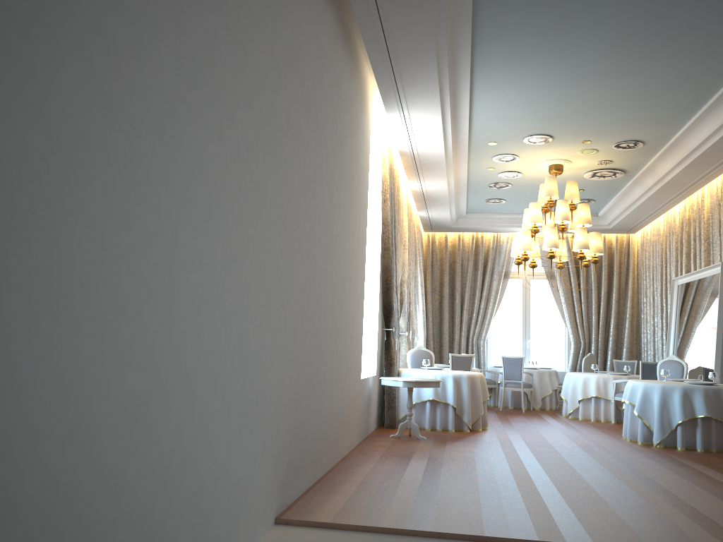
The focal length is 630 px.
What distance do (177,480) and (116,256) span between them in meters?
1.09

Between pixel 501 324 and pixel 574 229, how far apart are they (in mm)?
11436

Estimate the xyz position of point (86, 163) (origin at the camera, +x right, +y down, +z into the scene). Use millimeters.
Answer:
(-885, -347, 2016)

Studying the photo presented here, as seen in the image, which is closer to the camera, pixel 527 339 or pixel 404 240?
pixel 404 240

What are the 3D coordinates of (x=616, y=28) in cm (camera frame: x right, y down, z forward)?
(248, -235, 608)

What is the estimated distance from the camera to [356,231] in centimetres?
707

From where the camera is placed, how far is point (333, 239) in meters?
5.85

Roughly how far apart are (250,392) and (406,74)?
4292mm

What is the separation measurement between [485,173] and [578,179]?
1718 mm

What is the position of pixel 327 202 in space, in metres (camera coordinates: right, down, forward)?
(-0.30, -0.61, 5.55)

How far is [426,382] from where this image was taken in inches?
317

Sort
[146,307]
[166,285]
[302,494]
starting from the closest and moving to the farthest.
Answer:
[146,307]
[166,285]
[302,494]

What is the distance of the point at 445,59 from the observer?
21.1 ft

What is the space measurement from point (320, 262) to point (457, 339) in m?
10.2

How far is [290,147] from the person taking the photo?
4357mm

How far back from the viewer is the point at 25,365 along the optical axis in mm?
1754

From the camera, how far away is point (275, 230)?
159 inches

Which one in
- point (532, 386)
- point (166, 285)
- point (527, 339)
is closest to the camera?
point (166, 285)

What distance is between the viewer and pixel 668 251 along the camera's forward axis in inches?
495

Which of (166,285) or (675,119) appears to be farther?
(675,119)

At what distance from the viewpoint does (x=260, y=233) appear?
12.3ft

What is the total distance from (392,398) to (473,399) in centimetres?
120

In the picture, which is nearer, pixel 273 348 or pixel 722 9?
pixel 273 348
